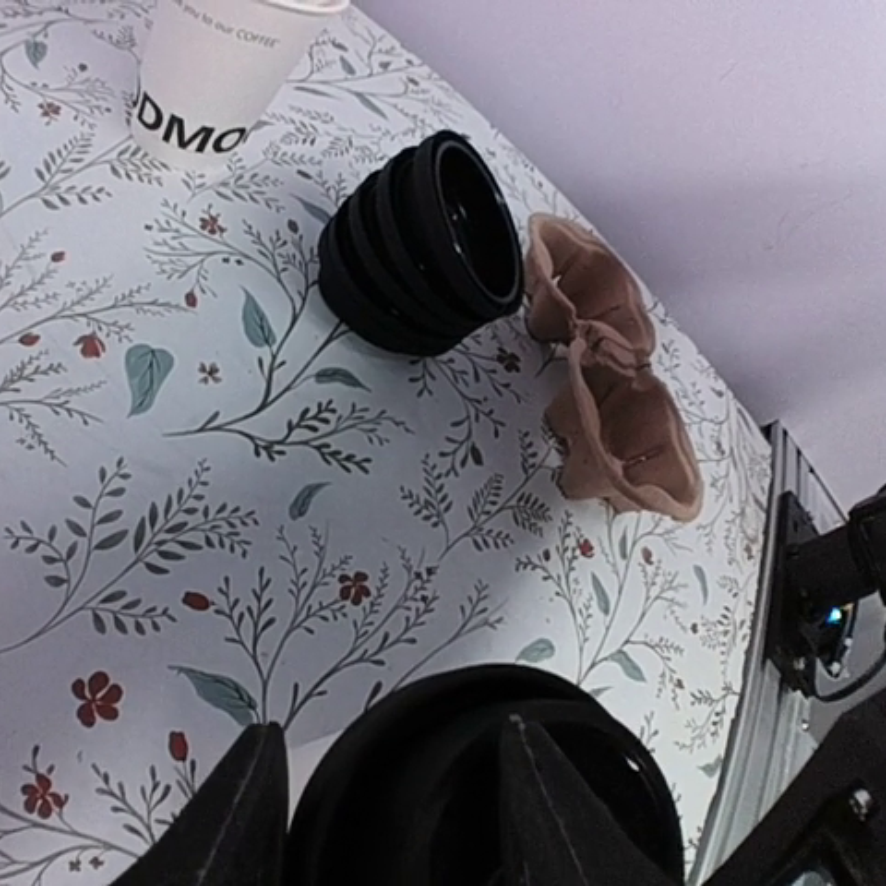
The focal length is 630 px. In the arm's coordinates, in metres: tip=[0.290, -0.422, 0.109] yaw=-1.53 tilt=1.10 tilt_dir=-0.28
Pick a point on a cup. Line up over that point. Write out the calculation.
Cup: at (218, 59)
Where the gripper would land: (394, 752)
Gap right in the picture ~ -0.064 m
Gap up in the picture ~ 0.257 m
Picture right, in the arm's axes = (cos(yaw), sin(yaw)) = (cos(-1.53), sin(-1.53)) = (0.041, -0.999)
Picture up, in the arm's axes = (-sin(yaw), cos(yaw)) = (0.999, 0.041)
Move = gap right * picture right + gap up * picture up = -0.064 * (0.041, -0.999) + 0.257 * (0.999, 0.041) = (0.254, 0.074) m
Target = tip + move = (0.290, -0.422) + (0.254, 0.074) = (0.544, -0.348) m
Length of the move = sqrt(0.254**2 + 0.074**2) = 0.265 m
Lined up before moving (within 0.02 m)? 0.265 >= 0.02, so no
